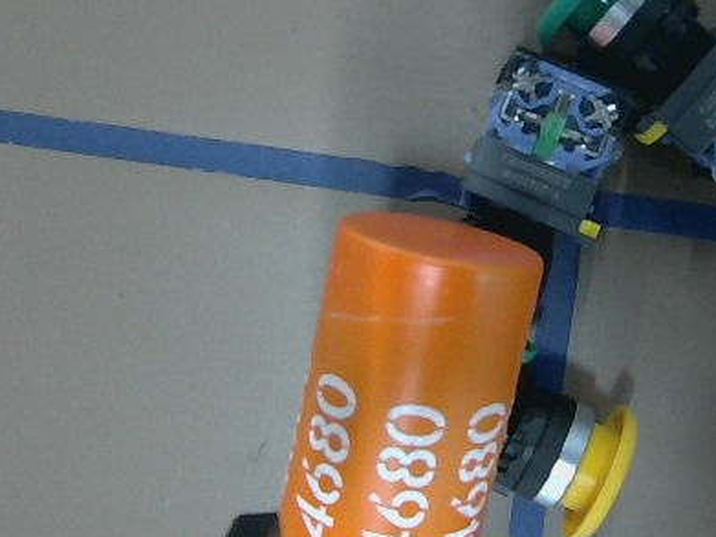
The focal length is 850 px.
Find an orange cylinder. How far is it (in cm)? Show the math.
Pixel: (429, 306)
Opposite edges: (304, 400), (500, 445)
Apparent span = sqrt((500 - 304)^2 + (445 - 400)^2) = 201 px
True span ≈ 4.4 cm
Depth = focal length * true span / apparent span = 850 * 4.4 / 201 = 18.6 cm
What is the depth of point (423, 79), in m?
0.24
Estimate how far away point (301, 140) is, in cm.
24.8
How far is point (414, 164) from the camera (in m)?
0.25
